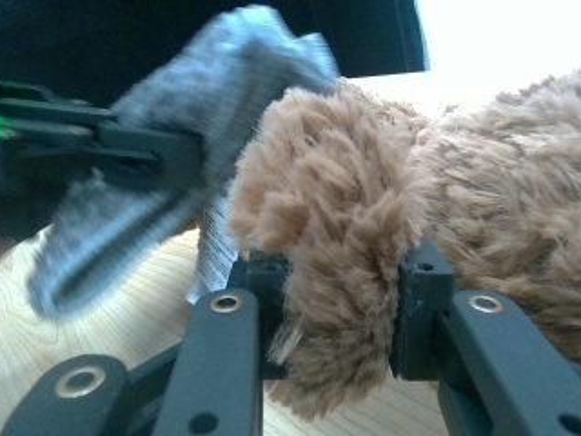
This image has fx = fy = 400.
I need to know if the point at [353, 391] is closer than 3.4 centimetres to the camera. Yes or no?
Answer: No.
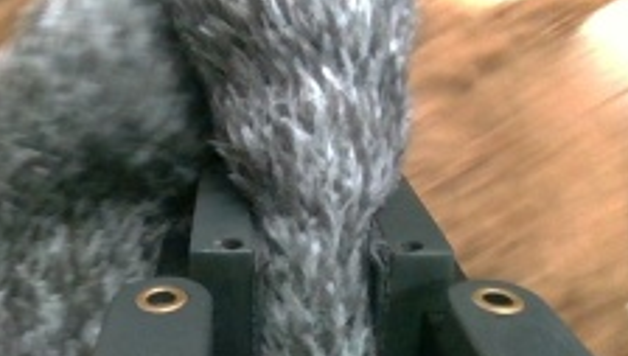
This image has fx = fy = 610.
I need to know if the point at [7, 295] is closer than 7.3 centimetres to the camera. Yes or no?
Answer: No.
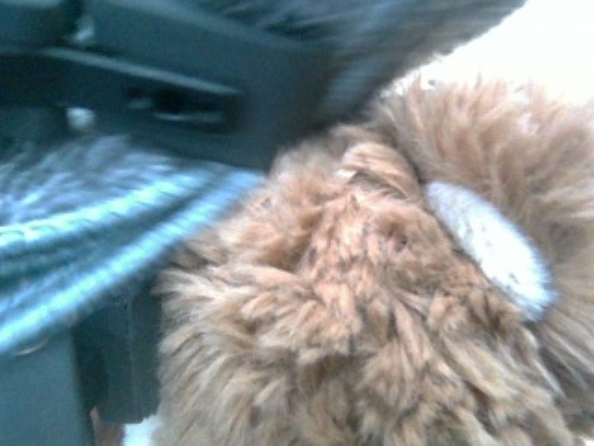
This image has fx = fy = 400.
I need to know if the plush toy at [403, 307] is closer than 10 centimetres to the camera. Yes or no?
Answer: Yes.
